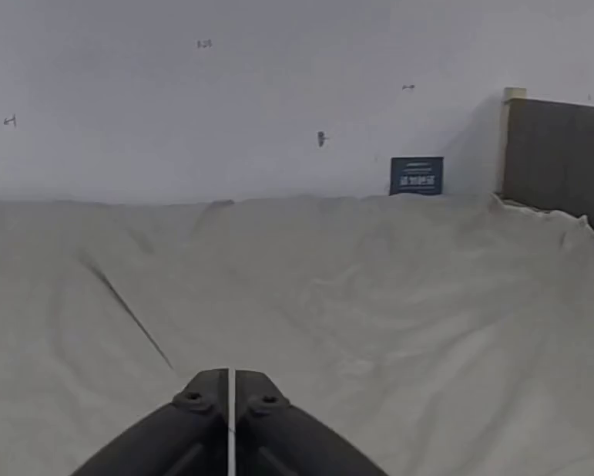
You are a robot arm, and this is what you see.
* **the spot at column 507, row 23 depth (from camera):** 1.21 m.
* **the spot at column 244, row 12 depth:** 1.13 m.
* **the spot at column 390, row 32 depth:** 1.19 m.
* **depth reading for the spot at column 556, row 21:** 1.22 m.
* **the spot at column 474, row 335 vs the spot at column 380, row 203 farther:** The spot at column 380, row 203.
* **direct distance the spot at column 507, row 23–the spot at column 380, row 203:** 0.74 m.
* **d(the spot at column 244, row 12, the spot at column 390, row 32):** 0.44 m.
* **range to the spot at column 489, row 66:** 1.25 m.
